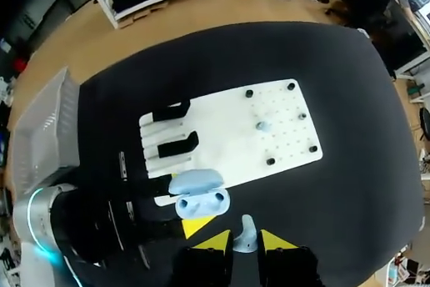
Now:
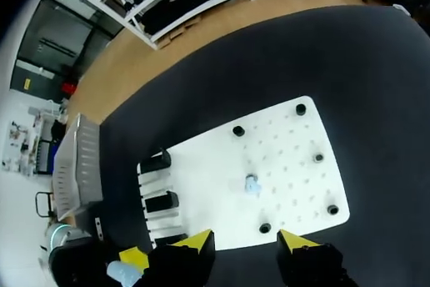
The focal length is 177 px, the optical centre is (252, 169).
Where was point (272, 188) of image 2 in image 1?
[272, 134]
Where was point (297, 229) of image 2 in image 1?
[289, 163]
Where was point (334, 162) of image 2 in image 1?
[311, 121]
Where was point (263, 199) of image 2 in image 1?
[267, 142]
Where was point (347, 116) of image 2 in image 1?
[317, 95]
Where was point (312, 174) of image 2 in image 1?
[298, 127]
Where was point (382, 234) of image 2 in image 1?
[344, 171]
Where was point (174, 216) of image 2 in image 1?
[185, 161]
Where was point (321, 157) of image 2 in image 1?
[304, 115]
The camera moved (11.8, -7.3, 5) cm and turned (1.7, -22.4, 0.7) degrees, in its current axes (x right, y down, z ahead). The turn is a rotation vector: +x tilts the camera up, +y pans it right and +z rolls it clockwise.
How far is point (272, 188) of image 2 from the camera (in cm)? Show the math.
Match in image 1: (272, 134)
Lens distortion: small
With the camera's turn undone = (272, 134) rotated by (-1.7, 22.4, -0.7) degrees = (349, 134)
Shift in x = 349 − 272 = 77 px
Pixels from centre = 349 − 252 = 97 px
Depth = (focal length × move right − pixels from centre × move ahead) / shift = (177 × 11.8 − 97 × 5) / 77 = (2088.6 − 485) / 77 = 1603.6 / 77 = 20.8 cm
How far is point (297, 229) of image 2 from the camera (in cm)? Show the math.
Match in image 1: (289, 163)
Lens distortion: too large to triangulate
Estimated depth ≈ 19.3 cm
